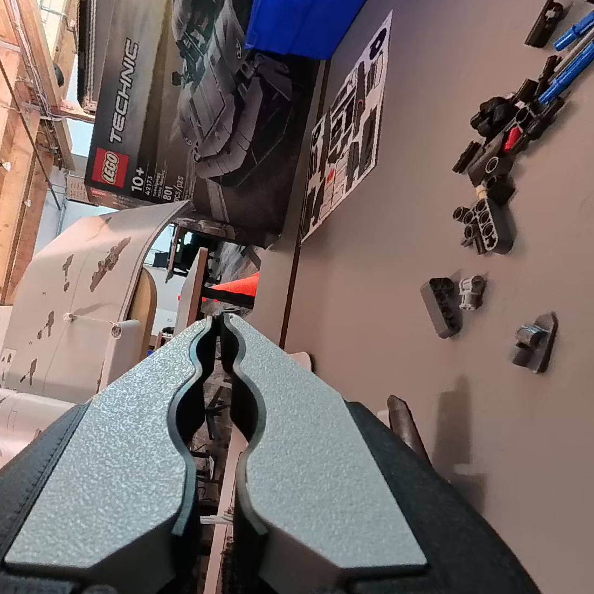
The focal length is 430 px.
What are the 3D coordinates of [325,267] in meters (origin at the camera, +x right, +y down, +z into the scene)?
(0.020, -0.022, 0.429)

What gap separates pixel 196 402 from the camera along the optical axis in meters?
0.10

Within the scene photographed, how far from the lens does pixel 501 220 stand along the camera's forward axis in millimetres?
230

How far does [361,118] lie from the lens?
1.450 ft

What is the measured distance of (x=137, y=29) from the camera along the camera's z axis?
0.55m

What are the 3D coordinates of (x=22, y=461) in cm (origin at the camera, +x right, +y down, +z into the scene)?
(-5.1, 3.0, 6.8)

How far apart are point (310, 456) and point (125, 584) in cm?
3.9

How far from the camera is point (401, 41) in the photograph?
0.40 meters

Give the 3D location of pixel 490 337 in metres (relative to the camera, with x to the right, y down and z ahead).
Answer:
(0.084, 0.022, 0.217)

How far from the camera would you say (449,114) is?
0.999ft

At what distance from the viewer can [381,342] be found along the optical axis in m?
0.30

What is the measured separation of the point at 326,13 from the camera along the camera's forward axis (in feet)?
1.71

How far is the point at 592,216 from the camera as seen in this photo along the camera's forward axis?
19.2 cm
